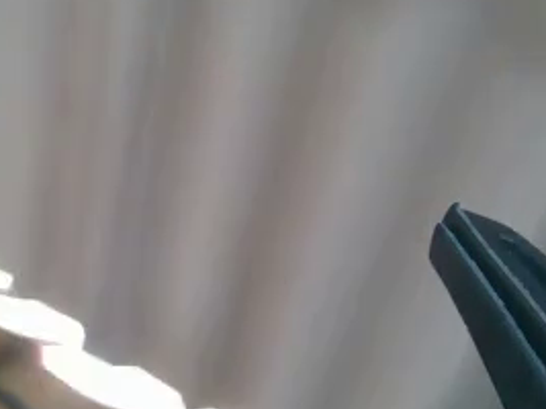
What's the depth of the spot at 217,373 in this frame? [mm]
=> 1073
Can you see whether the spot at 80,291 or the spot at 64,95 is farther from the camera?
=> spot at 80,291
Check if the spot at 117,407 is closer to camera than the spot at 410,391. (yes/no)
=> no
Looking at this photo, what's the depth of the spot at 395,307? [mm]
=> 886
